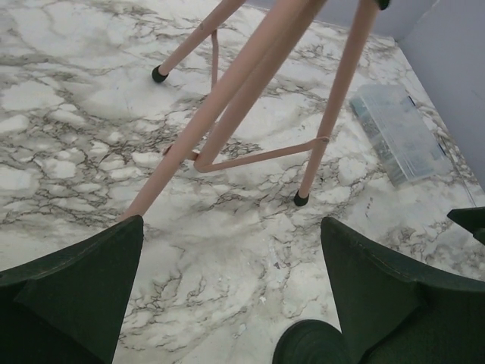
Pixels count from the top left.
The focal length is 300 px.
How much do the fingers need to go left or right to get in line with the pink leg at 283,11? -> right 1.1 inches
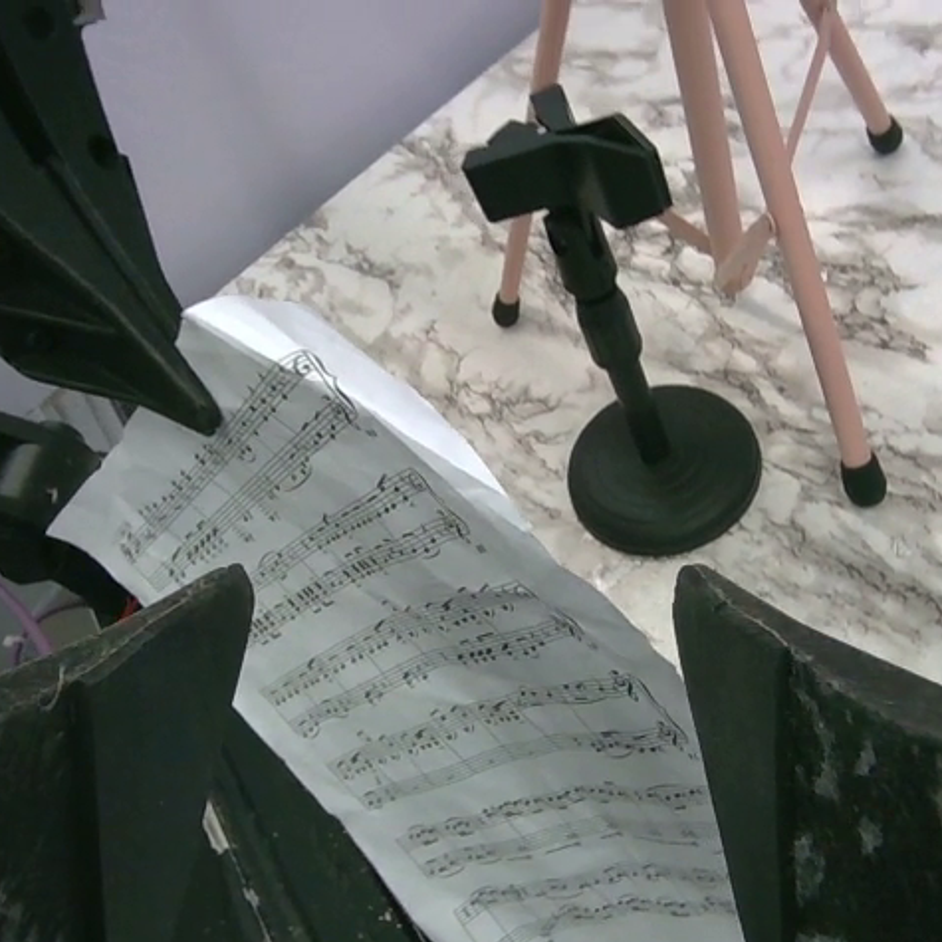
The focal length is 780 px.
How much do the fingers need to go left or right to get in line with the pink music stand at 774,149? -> right 4.9 inches
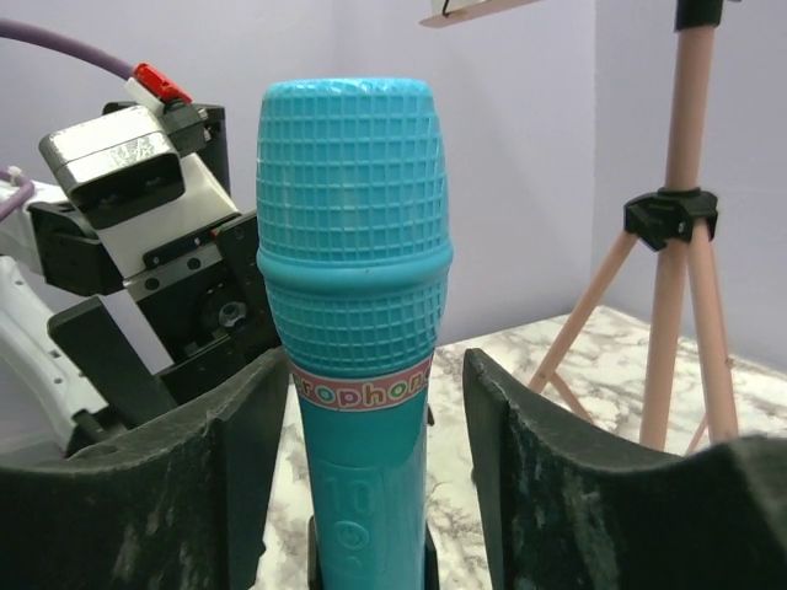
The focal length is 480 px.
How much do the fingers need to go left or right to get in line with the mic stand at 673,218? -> right 7.3 inches
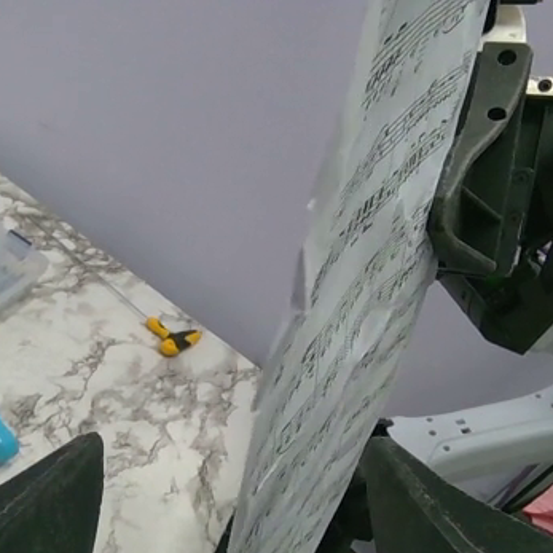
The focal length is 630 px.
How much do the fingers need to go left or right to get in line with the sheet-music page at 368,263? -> right 1.6 inches
